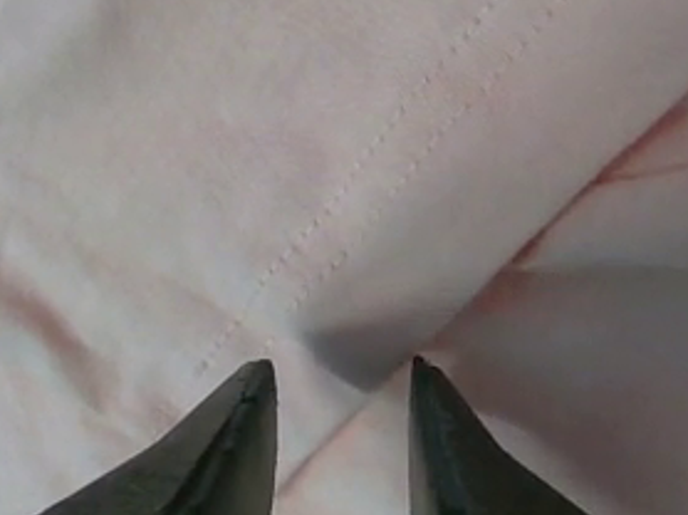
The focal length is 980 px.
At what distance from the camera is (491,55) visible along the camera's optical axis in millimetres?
132

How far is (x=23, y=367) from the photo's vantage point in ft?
0.70

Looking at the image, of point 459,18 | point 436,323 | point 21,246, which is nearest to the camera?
point 459,18

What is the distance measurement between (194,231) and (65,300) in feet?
0.13

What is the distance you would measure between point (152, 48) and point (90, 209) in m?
0.04

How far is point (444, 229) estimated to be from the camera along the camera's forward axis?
0.485ft

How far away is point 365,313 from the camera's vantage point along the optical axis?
0.16 meters

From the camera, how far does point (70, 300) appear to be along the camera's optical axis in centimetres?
19.6

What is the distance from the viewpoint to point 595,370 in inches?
5.73

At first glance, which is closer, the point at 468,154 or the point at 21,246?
the point at 468,154

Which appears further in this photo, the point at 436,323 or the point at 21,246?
the point at 21,246

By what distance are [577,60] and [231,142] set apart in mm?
60

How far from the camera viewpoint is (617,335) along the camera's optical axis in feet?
0.46

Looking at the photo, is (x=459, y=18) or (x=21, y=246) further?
(x=21, y=246)

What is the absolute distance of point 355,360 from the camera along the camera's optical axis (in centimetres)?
16.7

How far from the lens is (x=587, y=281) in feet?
0.46

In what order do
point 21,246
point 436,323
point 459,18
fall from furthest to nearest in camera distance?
point 21,246, point 436,323, point 459,18

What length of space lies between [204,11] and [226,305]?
53 millimetres

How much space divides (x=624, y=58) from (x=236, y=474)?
7.1 centimetres

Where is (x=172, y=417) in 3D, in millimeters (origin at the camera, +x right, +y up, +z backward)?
(-35, -32, -197)

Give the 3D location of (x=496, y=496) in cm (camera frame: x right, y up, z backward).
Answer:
(1.4, -2.3, -9.1)

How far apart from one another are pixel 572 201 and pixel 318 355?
0.06 meters

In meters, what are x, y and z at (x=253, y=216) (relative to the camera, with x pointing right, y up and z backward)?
(-0.015, 0.007, -0.164)
